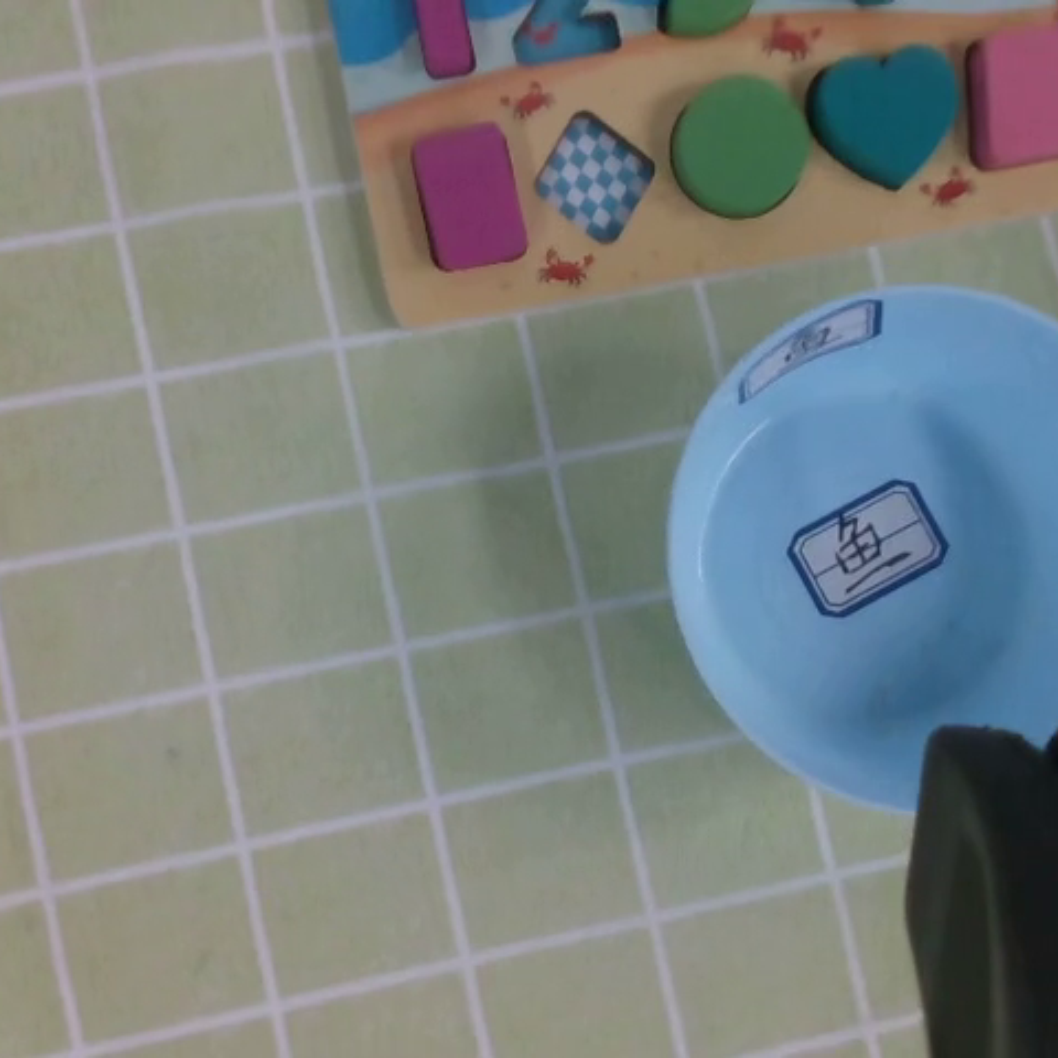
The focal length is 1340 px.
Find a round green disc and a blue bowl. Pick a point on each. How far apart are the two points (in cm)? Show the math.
Round green disc: pixel (743, 133), depth ≈ 35.9 cm
Blue bowl: pixel (931, 519), depth ≈ 35.6 cm
Offset in the image plane ≈ 11.4 cm
Depth offset = 35.9 − 35.6 = 0.3 cm
Distance = √(offset in the image plane² + depth offset²) = √(11.4² + 0.3²) = 11.4 cm
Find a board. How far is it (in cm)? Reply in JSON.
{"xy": [631, 89], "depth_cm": 36.3}
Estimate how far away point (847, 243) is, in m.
0.365
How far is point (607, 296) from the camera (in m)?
0.359
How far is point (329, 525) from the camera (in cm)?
35.3
